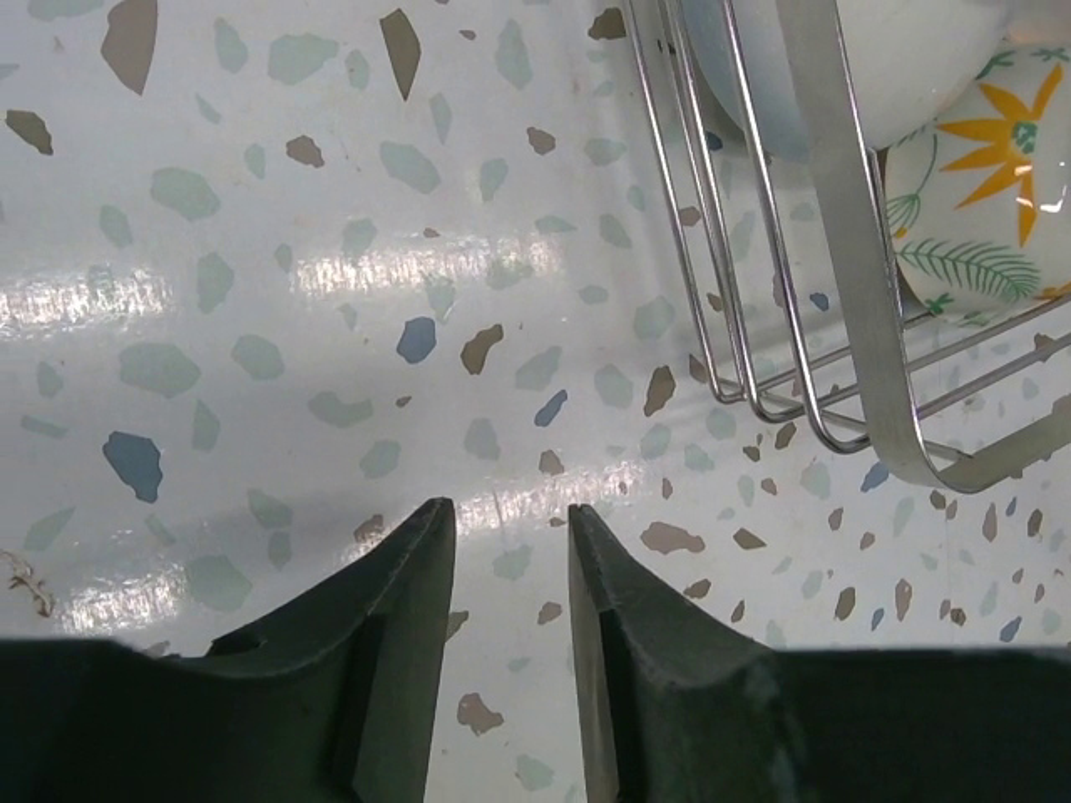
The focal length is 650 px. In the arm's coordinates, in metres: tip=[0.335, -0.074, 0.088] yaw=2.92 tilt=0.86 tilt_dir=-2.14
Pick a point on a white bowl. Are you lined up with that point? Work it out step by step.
White bowl: at (916, 51)
Where the gripper would land if lowered vertically: (432, 469)
Error right in the picture ≈ 0.124 m
Error up in the picture ≈ 0.128 m
Picture right, in the arm's axes = (cos(yaw), sin(yaw)) = (cos(2.92), sin(2.92)) = (-0.976, 0.220)
Picture up, in the arm's axes = (-sin(yaw), cos(yaw)) = (-0.220, -0.976)
Move = error right * picture right + error up * picture up = 0.124 * (-0.976, 0.220) + 0.128 * (-0.220, -0.976) = (-0.149, -0.098) m
New position = tip + move = (0.335, -0.074) + (-0.149, -0.098) = (0.186, -0.172) m
Length of the move = sqrt((-0.149)^2 + (-0.098)^2) = 0.178 m
Lined up (within 0.02 m)? 0.178 >= 0.02, so no
